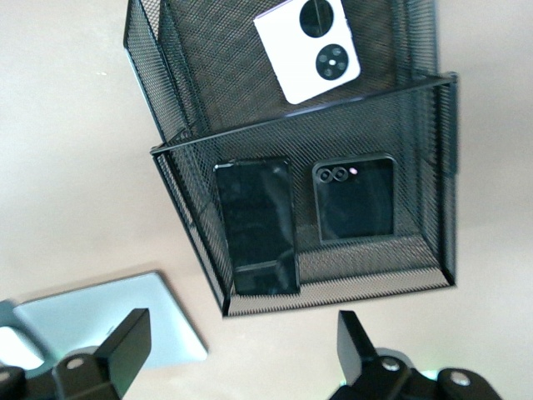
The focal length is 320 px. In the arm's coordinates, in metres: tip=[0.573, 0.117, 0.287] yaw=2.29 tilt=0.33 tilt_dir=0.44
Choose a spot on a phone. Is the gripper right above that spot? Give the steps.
Phone: at (254, 187)
Going straight down, the gripper lands at: (270, 195)
Error right in the picture ≈ -0.014 m
Error up in the picture ≈ 0.008 m
Picture right, in the arm's axes = (cos(yaw), sin(yaw)) = (cos(2.29), sin(2.29)) = (-0.659, 0.752)
Picture up, in the arm's axes = (-sin(yaw), cos(yaw)) = (-0.752, -0.659)
Move = error right · picture right + error up · picture up = -0.014 · (-0.659, 0.752) + 0.008 · (-0.752, -0.659) = (0.003, -0.016) m
Target = tip + move = (0.573, 0.117) + (0.003, -0.016) = (0.576, 0.101) m
Distance to move = √(0.003² + (-0.016)²) = 0.016 m
Lined up (within 0.02 m)? 0.016 < 0.02, so yes
